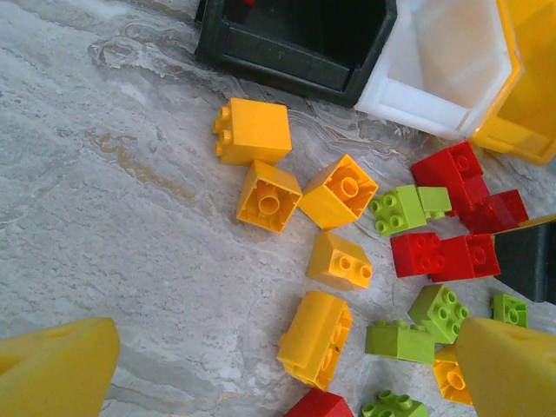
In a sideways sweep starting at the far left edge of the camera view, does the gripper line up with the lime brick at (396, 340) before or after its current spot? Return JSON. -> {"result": "after"}
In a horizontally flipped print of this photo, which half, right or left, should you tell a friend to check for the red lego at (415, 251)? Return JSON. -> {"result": "left"}
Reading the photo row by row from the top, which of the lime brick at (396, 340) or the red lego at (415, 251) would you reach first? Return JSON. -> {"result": "the red lego"}
